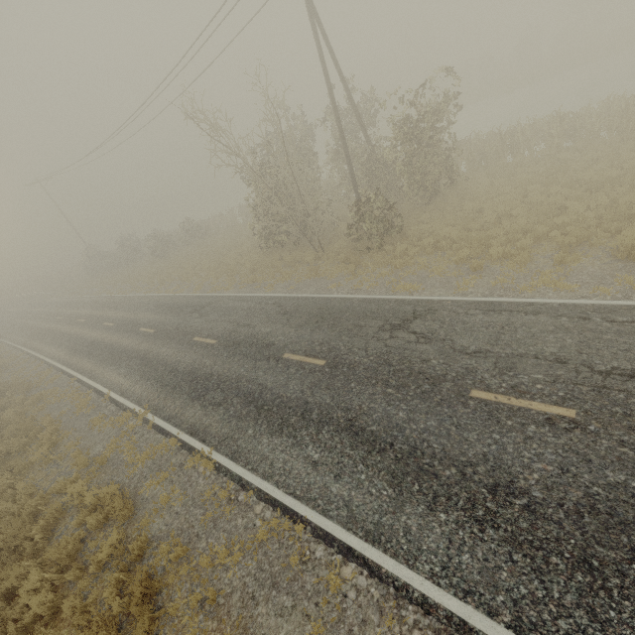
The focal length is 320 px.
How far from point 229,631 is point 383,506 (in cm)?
325

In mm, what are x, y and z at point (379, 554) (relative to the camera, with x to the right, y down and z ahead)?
(1024, 3907, 5242)

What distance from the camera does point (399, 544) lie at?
5.23 m

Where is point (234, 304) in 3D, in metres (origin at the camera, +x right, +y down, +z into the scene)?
(-4.19, -0.68, 16.05)

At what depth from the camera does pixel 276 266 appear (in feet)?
60.7

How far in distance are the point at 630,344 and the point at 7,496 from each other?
1769 centimetres

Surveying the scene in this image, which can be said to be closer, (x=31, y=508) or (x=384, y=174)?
(x=31, y=508)

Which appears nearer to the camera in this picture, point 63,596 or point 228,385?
point 63,596

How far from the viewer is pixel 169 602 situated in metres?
6.01

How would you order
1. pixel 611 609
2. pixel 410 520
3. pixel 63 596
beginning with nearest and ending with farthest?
pixel 611 609 < pixel 410 520 < pixel 63 596

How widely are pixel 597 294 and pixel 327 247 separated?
466 inches

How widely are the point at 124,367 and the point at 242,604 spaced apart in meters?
12.3

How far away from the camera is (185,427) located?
9.74 metres

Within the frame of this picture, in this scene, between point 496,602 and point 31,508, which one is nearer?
point 496,602

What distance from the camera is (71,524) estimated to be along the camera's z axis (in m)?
8.25

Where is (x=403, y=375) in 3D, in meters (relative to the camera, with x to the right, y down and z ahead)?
(2.16, 1.46, 7.98)

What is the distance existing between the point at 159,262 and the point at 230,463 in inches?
1134

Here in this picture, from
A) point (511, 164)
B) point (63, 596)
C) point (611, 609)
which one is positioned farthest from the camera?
point (511, 164)

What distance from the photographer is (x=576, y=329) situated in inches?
285

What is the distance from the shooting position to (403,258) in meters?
13.5

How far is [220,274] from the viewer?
2153 centimetres
